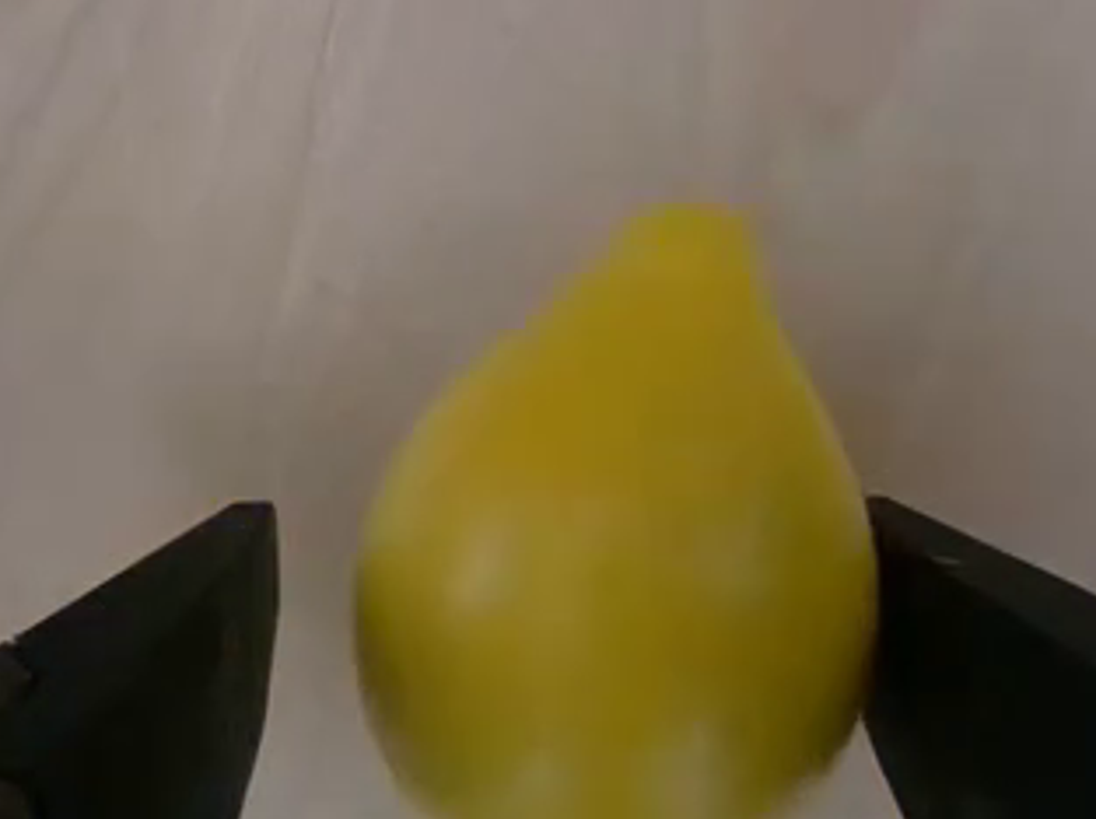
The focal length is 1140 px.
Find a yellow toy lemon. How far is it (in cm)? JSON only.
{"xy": [618, 582], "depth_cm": 8.2}
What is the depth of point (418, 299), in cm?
12.0
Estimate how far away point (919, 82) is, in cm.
11.2
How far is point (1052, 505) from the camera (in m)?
0.114
